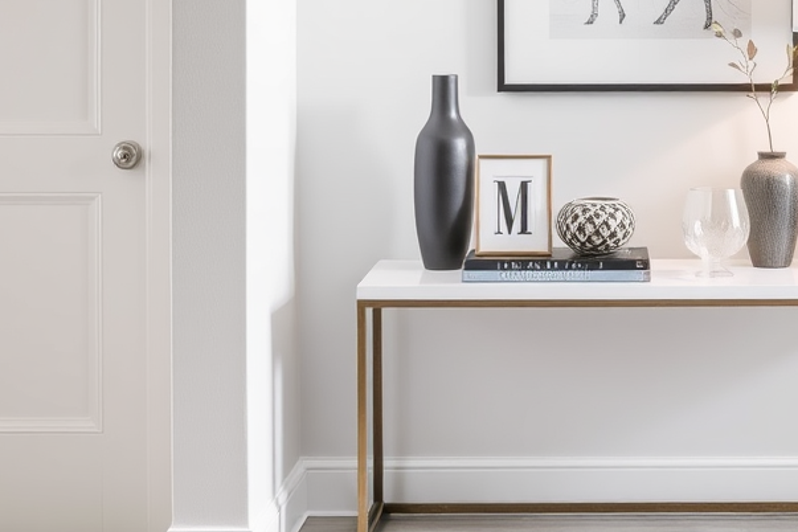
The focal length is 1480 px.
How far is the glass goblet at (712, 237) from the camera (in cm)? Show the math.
Opposite edges: (715, 187), (715, 275)
Actual size ≈ 20.9 cm
Size in the image = 275 − 187 = 88 px
Depth = focal length × actual size / size in the image = 1480 × 20.9 / 88 = 351.5 cm
